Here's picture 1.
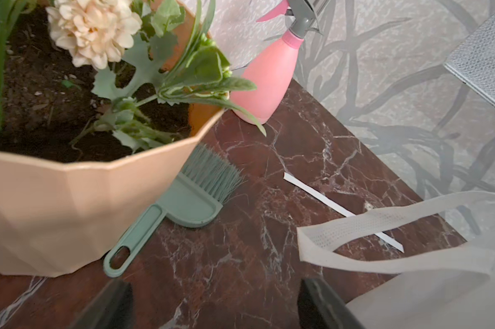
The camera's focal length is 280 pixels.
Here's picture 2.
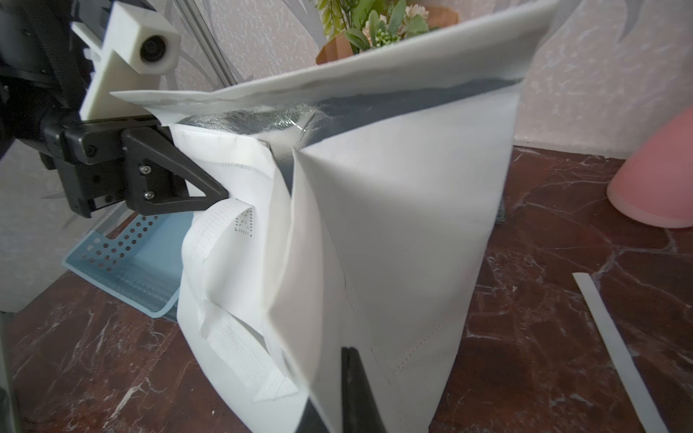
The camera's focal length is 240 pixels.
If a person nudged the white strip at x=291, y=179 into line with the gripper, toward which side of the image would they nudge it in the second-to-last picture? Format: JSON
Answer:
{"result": "left"}
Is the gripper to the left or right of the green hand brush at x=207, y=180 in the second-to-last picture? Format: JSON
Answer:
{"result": "right"}
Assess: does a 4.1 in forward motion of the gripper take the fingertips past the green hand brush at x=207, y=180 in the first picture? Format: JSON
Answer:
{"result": false}
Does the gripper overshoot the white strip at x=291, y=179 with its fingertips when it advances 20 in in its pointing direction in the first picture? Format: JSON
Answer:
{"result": true}
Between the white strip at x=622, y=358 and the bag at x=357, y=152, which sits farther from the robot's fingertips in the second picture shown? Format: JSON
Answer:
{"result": "white strip"}
